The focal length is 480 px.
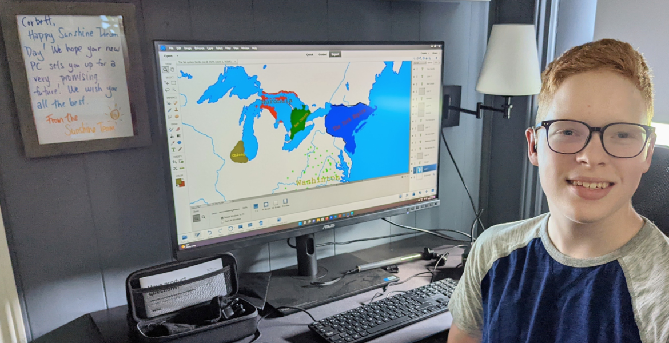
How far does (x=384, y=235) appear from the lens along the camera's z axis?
156 cm

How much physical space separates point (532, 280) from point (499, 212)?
876mm

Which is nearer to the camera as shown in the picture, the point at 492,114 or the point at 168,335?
the point at 168,335

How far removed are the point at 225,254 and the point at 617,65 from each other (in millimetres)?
867

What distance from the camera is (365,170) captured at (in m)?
1.29

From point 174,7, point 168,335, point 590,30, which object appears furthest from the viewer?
point 590,30

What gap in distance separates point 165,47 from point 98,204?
1.37 feet

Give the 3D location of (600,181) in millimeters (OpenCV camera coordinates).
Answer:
(414, 16, 747)

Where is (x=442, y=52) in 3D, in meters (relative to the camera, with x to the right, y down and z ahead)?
(0.30, -0.33, 1.34)

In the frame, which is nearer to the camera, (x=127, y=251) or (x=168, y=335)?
(x=168, y=335)

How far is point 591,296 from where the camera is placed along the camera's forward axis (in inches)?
30.9

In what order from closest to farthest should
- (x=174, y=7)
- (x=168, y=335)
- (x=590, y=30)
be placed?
(x=168, y=335)
(x=174, y=7)
(x=590, y=30)

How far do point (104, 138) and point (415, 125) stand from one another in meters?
0.80

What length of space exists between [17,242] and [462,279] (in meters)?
0.98

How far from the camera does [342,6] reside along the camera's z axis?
1.34 metres

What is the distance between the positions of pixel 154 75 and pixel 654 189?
1107mm

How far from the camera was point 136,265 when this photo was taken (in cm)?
121

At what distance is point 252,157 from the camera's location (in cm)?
114

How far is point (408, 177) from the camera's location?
4.50 ft

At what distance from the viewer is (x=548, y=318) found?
833 mm

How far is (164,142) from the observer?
1036mm

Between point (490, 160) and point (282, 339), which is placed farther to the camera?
point (490, 160)

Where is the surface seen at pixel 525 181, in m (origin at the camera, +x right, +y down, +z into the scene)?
(0.64, 0.03, 1.60)
